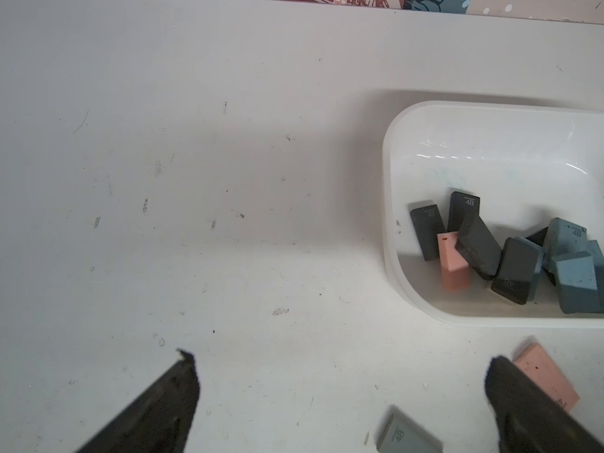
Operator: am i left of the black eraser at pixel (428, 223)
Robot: yes
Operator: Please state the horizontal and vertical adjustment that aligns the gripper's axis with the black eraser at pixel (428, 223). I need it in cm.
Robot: right by 8.0 cm, down by 5.2 cm
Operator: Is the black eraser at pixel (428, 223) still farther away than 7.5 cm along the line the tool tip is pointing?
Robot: yes
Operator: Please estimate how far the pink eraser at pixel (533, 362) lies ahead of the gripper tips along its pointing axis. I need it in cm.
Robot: 9.8 cm
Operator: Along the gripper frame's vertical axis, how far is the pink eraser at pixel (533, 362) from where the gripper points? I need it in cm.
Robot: down by 12.8 cm
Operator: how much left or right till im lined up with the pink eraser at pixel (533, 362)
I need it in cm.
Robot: right by 15.5 cm
